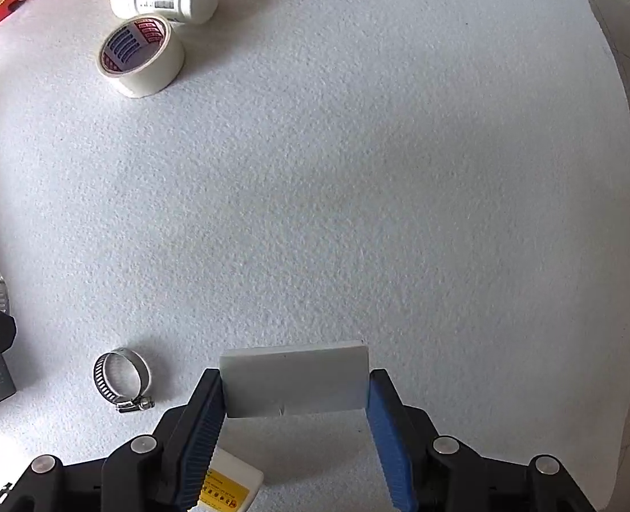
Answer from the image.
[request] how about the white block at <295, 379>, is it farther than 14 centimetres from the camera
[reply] No.
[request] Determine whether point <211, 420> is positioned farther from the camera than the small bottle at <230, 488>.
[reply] No.
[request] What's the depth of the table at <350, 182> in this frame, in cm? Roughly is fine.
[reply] 19 centimetres.
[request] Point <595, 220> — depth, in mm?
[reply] 199 millimetres.
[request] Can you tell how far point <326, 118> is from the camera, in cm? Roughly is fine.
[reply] 19 centimetres.
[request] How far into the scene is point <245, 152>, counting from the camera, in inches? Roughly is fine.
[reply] 8 inches.
